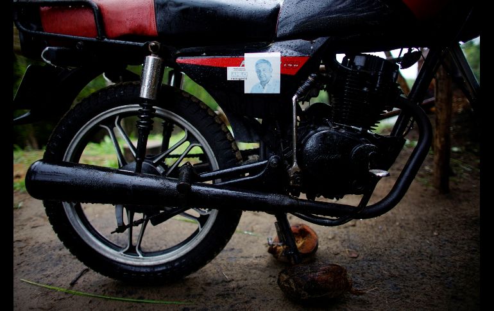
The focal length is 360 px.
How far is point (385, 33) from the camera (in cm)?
101.7
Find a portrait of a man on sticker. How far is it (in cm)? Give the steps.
Pixel: (262, 73)
Endpoints: (260, 93), (265, 52)
Span in pixels = √((265 - 260)² + (93 - 52)²) = 41 px
True span ≈ 11.6 cm
Depth = focal length × true span / span in pixels = 360 × 11.6 / 41 = 101.9 cm
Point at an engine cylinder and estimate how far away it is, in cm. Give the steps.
Pixel: (364, 90)
Endpoints: (344, 124), (382, 59)
Span in pixels = √((382 - 344)² + (124 - 59)²) = 75 px
True span ≈ 21.8 cm
Depth = focal length × true span / span in pixels = 360 × 21.8 / 75 = 104.6 cm
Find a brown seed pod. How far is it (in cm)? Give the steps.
Pixel: (315, 281)
Endpoints: (278, 281), (362, 292)
Span in pixels = √((362 - 278)² + (292 - 281)²) = 85 px
True span ≈ 25.9 cm
Depth = focal length × true span / span in pixels = 360 × 25.9 / 85 = 109.7 cm
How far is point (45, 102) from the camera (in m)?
1.178
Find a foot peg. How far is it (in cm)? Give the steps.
Pixel: (185, 177)
Endpoints: (182, 193), (189, 162)
Span in pixels = √((189 - 182)² + (193 - 162)²) = 32 px
True span ≈ 9.2 cm
Depth = focal length × true span / span in pixels = 360 × 9.2 / 32 = 103.5 cm
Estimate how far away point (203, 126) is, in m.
1.139
